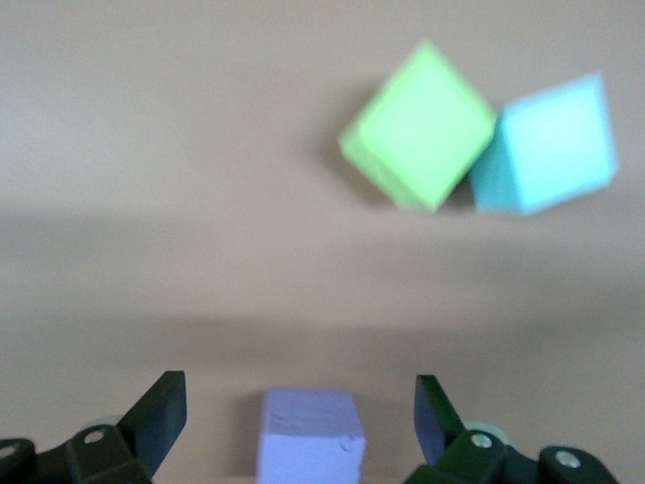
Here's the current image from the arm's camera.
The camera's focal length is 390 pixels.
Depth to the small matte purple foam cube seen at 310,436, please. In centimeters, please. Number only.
22.2
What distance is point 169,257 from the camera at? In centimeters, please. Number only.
25.7
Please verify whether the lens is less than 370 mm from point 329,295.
Yes
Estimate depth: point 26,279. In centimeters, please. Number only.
24.8
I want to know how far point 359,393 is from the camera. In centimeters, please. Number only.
28.5
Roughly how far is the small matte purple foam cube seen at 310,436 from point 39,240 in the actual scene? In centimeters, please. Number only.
20.7
